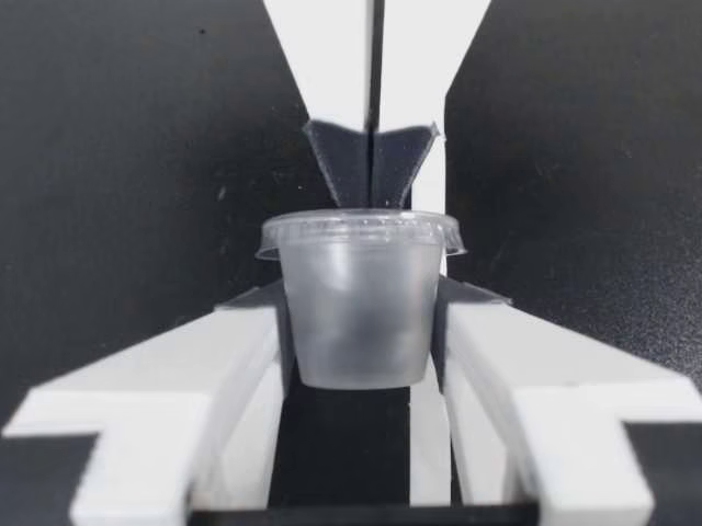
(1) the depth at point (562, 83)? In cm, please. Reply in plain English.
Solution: 19.0 centimetres.
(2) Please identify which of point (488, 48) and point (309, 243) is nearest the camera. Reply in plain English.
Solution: Point (309, 243) is closest.
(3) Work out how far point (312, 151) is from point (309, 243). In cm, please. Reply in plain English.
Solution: ~7.8 centimetres
